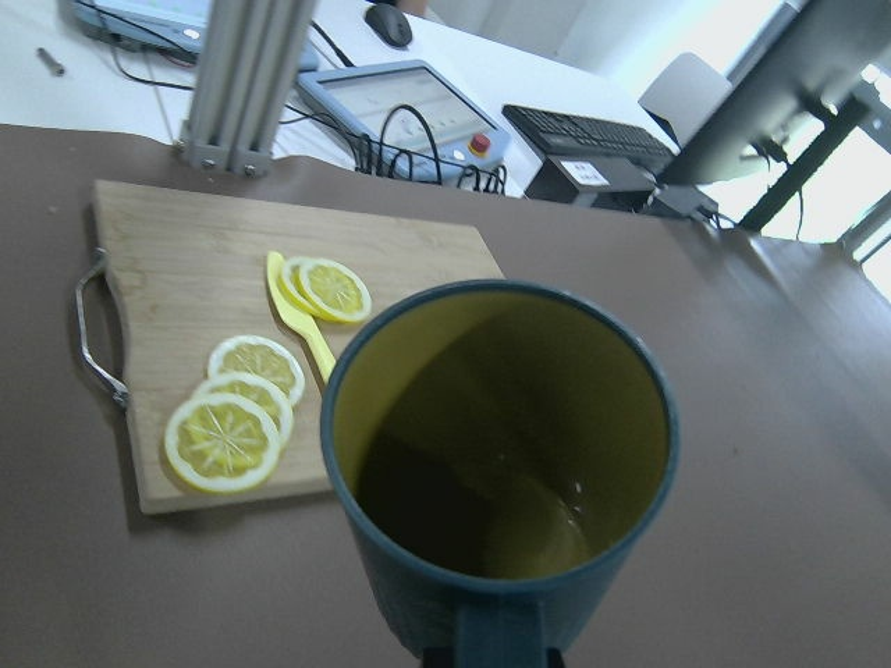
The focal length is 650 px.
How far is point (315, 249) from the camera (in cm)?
49.4
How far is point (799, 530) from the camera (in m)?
0.584
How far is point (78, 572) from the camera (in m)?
0.294
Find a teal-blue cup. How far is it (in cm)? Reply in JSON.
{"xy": [499, 420], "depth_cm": 19.1}
